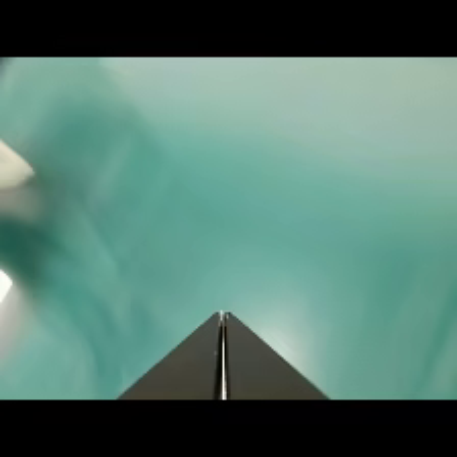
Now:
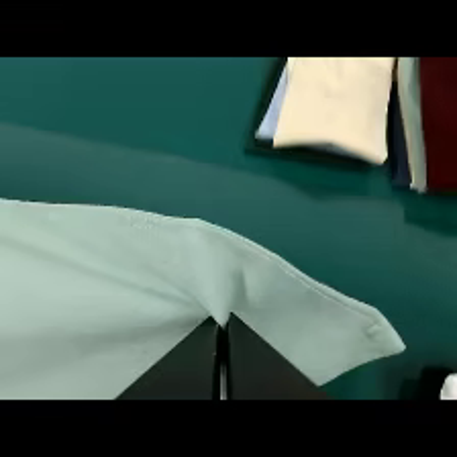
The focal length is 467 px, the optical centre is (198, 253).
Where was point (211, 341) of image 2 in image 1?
on the gripper
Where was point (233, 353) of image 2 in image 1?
on the gripper
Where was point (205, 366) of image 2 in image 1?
on the gripper
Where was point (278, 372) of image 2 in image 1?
on the gripper
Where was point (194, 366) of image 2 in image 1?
on the gripper
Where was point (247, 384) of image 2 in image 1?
on the gripper
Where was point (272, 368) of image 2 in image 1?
on the gripper
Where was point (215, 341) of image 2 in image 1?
on the gripper
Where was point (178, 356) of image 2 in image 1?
on the gripper
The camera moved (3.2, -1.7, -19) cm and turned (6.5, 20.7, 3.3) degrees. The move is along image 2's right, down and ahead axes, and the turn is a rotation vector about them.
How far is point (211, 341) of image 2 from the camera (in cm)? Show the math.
Same point in image 1: it moves with the camera, so can't triangulate
Depth by eye ~ 13.8 cm
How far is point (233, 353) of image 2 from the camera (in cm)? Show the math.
Same point in image 1: it moves with the camera, so can't triangulate
Depth by eye ~ 13.1 cm
